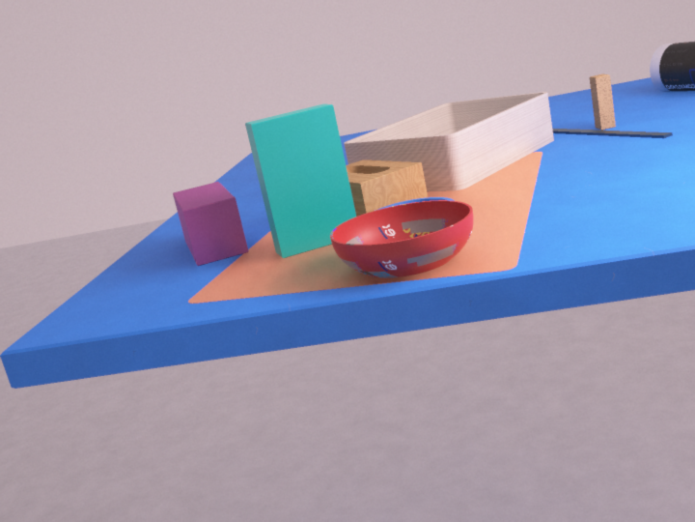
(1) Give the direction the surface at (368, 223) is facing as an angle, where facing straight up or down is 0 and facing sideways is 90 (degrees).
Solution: 80°
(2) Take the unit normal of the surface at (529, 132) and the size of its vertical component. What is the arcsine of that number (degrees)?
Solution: 0°
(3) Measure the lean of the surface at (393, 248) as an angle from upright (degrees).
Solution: 5°
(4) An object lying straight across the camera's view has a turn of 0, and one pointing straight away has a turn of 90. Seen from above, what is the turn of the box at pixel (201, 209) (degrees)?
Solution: 73°
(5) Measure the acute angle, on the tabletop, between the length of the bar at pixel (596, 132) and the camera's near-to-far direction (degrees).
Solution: 24°
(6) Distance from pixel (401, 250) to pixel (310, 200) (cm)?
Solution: 15 cm
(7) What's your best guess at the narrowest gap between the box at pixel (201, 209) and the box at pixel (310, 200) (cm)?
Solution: 3 cm
